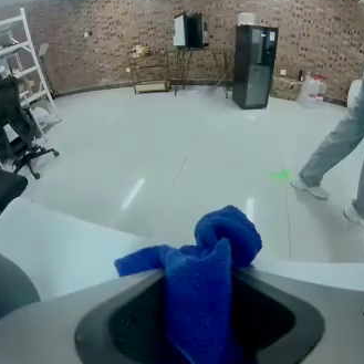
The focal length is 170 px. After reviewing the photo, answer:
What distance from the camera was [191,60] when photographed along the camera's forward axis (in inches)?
115.82

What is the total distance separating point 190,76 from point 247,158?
2.691 m

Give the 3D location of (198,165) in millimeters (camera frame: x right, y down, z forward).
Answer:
(140, -141, 1397)

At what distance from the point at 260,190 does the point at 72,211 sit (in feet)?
4.694

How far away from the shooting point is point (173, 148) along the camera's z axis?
1.595 meters

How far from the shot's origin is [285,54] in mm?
2247

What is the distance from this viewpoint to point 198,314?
6.8 cm

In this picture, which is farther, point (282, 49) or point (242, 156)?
point (282, 49)

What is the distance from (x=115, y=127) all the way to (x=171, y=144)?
913 millimetres

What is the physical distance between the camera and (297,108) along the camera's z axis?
2171 mm

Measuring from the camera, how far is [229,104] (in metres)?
2.308

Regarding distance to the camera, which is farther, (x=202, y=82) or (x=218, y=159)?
(x=202, y=82)

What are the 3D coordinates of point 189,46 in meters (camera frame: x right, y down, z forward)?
(0.081, -1.838, 1.904)

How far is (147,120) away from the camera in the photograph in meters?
2.105

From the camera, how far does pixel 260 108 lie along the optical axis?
2.158m

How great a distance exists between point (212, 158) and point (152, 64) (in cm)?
294.8

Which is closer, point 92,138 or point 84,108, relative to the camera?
point 92,138
